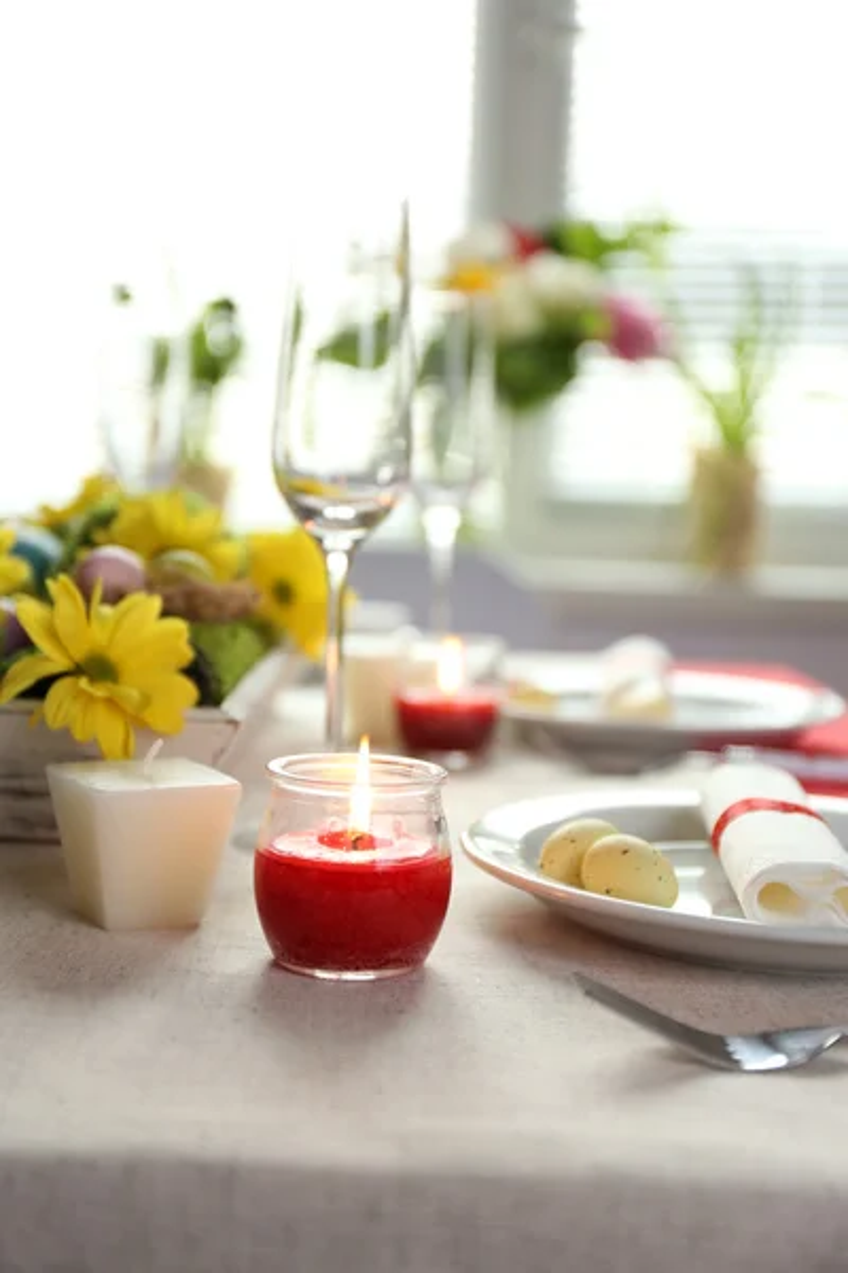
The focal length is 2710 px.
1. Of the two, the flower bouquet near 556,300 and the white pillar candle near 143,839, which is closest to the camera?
The white pillar candle
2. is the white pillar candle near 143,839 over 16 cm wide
No
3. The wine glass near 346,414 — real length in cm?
21.5 cm
